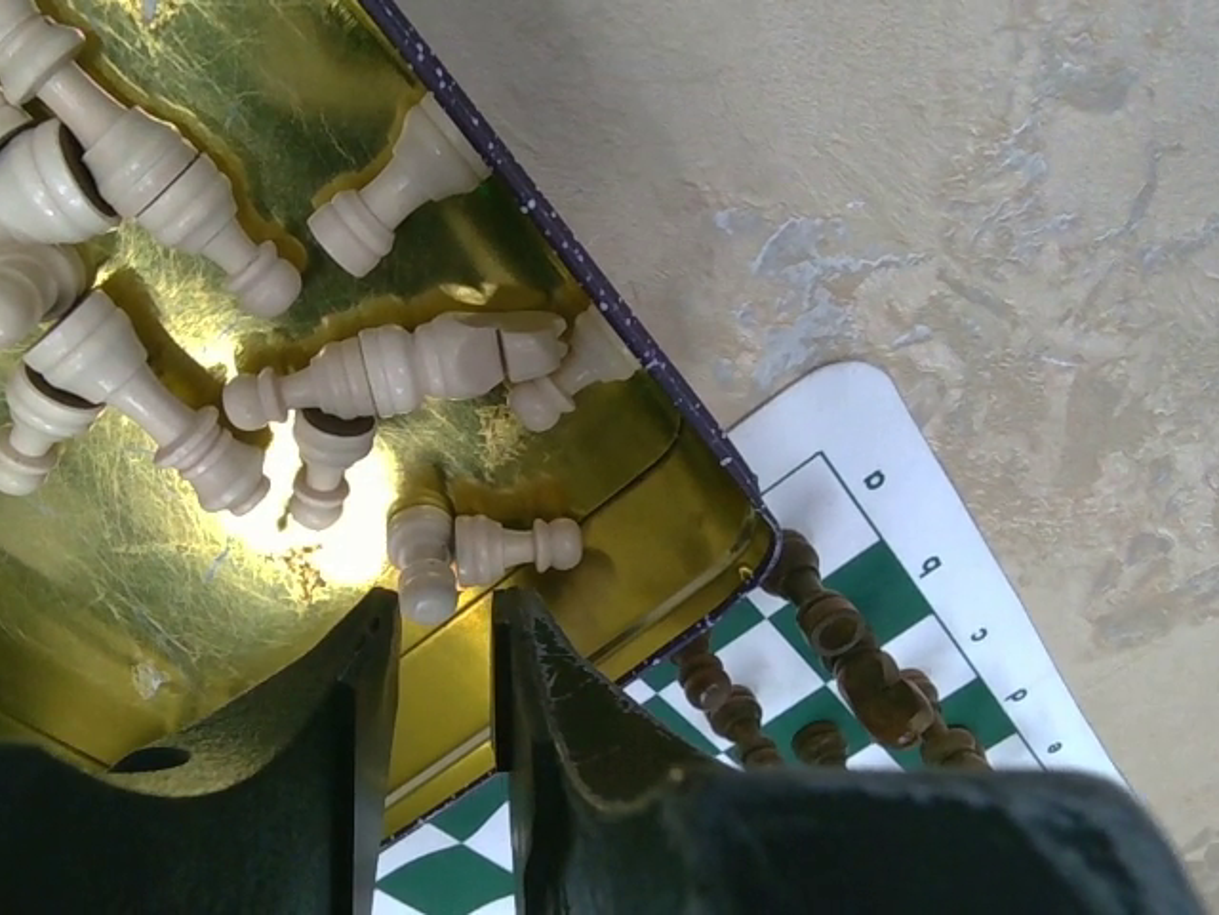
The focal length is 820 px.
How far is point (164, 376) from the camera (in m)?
0.159
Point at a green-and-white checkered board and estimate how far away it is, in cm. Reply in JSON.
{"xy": [833, 443], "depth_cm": 19.7}
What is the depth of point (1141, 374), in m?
0.204
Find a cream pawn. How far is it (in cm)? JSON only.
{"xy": [86, 357], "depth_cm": 14.0}
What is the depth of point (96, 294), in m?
0.141
